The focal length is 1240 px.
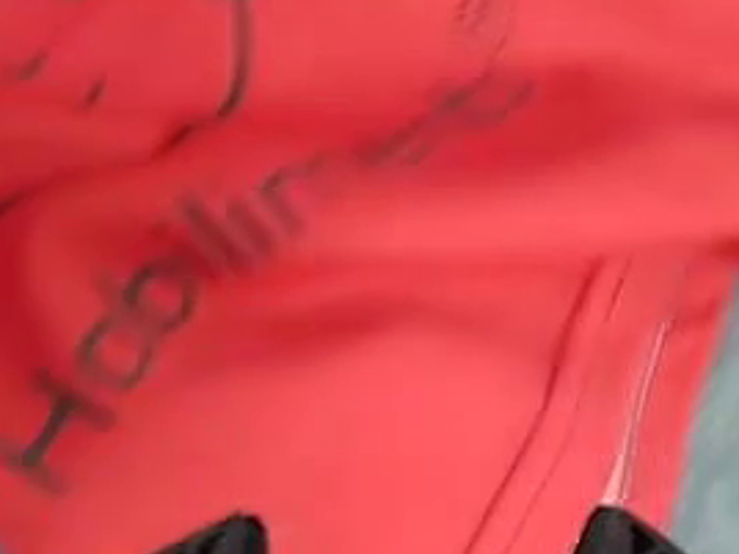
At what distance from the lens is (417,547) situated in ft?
0.74

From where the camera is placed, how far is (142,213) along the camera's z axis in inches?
8.92

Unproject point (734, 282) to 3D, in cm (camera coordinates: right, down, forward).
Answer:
(7.6, 0.1, 25.7)

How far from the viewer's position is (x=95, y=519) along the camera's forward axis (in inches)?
8.27

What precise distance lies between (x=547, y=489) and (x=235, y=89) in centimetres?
10.0

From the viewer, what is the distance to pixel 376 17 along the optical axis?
10.14 inches

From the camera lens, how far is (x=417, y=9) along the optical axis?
25.9cm

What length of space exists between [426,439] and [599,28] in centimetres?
9.6

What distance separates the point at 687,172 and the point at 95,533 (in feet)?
0.43

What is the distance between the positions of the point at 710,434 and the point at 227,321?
9.9 centimetres

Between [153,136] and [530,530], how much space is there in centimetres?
10.3

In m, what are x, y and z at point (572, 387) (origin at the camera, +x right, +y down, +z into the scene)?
(0.039, 0.021, 0.238)

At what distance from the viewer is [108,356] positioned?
21.9 centimetres

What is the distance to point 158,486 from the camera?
0.702 feet

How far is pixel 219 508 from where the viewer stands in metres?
0.22

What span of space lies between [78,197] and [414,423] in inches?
2.89

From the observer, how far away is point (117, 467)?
0.701 ft

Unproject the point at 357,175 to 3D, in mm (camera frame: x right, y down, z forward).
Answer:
(-2, -19, 238)
